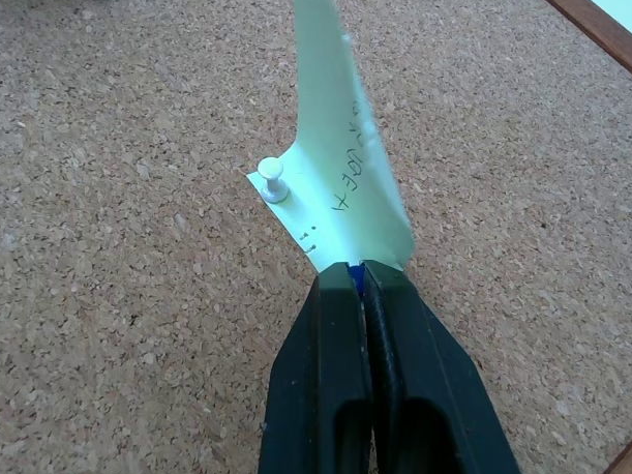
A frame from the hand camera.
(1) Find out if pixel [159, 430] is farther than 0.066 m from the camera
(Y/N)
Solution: Y
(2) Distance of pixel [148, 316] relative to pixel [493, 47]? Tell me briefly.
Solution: Pixel [493, 47] and pixel [148, 316] are 0.161 m apart.
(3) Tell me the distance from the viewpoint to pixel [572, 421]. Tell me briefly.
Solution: The distance from the camera to pixel [572, 421] is 0.103 m.
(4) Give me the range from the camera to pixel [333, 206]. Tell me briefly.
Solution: From where the picture was taken, pixel [333, 206] is about 0.115 m away.
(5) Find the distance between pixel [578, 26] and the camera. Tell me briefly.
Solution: Along the camera's viewing axis, pixel [578, 26] is 0.179 m out.
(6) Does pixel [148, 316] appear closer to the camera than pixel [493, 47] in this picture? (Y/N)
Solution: Y
